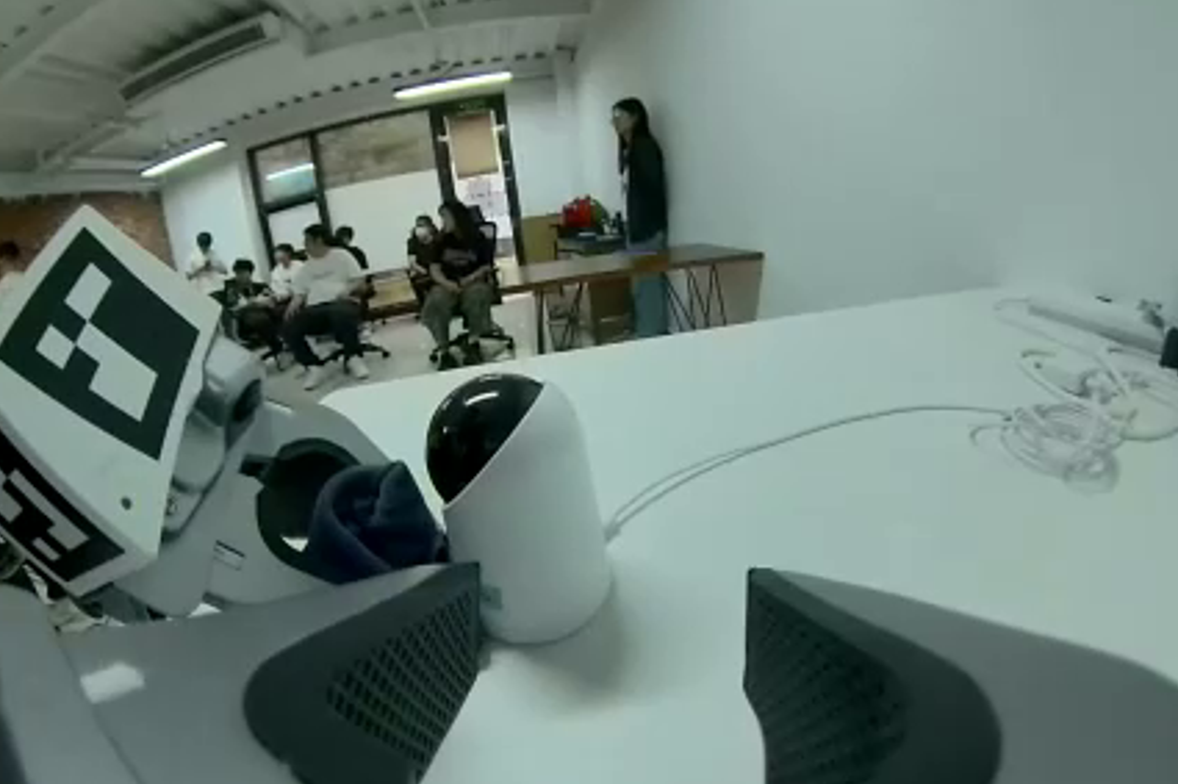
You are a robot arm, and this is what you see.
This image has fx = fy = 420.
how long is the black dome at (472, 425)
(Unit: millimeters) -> 50 millimeters.
